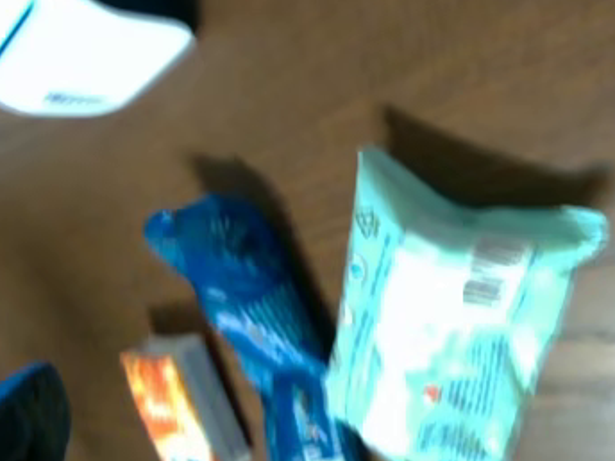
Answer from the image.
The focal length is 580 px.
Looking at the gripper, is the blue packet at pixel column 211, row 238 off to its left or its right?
Left.
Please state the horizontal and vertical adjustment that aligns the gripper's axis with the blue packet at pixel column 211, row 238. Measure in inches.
2 inches to the left; 2 inches down.
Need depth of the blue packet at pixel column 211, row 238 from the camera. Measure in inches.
10 inches.
